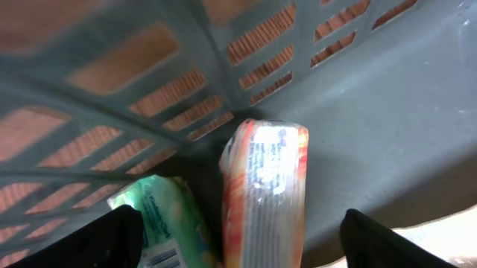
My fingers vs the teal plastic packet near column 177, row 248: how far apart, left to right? 2.3 centimetres to the left
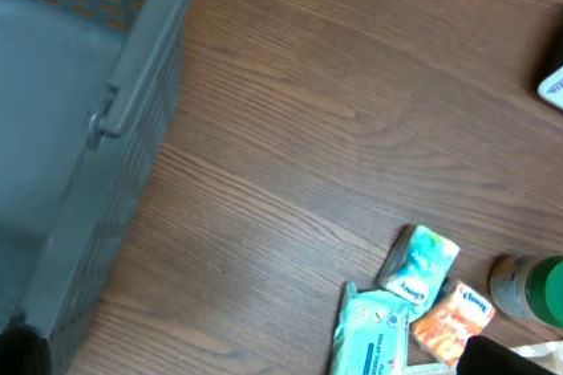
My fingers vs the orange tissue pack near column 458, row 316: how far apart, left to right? 20.7 centimetres to the right
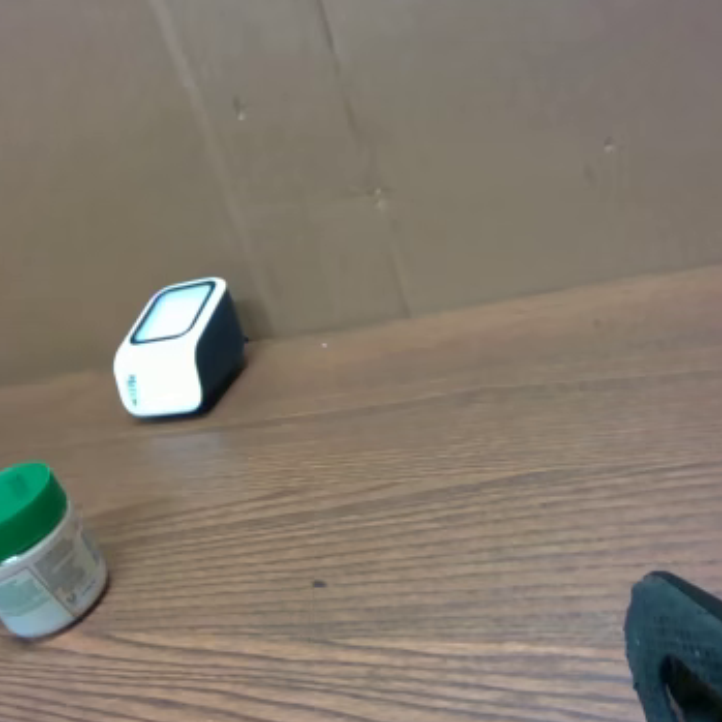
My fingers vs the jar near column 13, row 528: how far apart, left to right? 16.3 centimetres to the left
